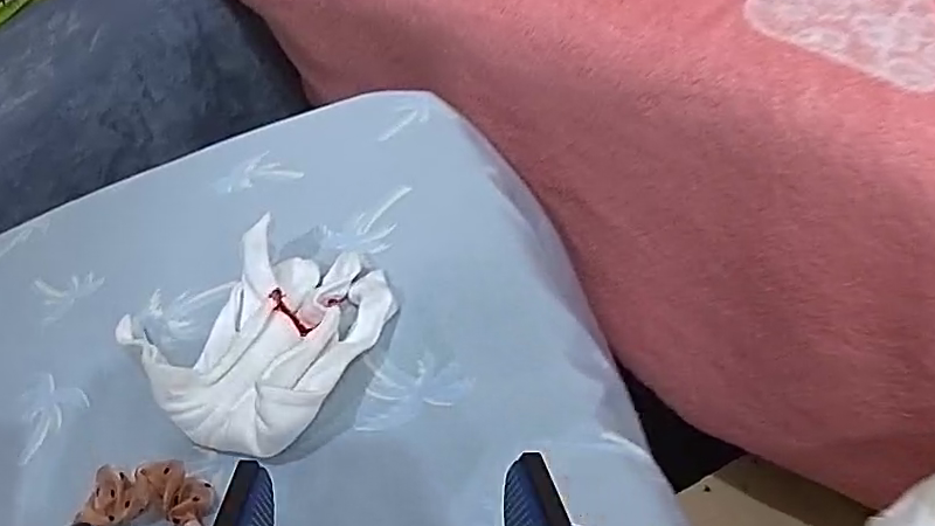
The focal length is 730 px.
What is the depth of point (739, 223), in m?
0.313
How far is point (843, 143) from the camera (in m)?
0.248
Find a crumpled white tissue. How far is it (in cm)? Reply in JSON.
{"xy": [272, 371], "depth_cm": 26.0}
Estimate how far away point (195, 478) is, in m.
0.259
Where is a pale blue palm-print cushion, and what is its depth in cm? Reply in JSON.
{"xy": [9, 341], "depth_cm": 34.7}
